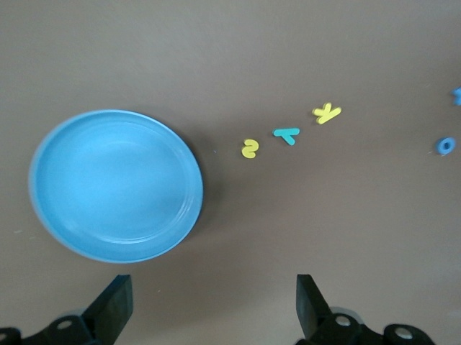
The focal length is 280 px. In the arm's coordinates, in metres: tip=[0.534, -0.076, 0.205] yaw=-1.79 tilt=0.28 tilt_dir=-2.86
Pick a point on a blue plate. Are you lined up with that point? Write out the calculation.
Blue plate: pixel (116, 185)
Where the gripper would land: (202, 174)
Error right in the picture ~ -0.107 m
Error up in the picture ~ -0.011 m
Picture right, in the arm's axes = (cos(yaw), sin(yaw)) = (cos(-1.79), sin(-1.79)) = (-0.217, -0.976)
Picture up, in the arm's axes = (-sin(yaw), cos(yaw)) = (0.976, -0.217)
Move = error right * picture right + error up * picture up = -0.107 * (-0.217, -0.976) + (-0.011) * (0.976, -0.217) = (0.012, 0.107) m
Goal = tip + move = (0.534, -0.076) + (0.012, 0.107) = (0.546, 0.031) m
Length of the move = sqrt(0.012**2 + 0.107**2) = 0.108 m
Lined up (within 0.02 m)? 0.108 >= 0.02, so no
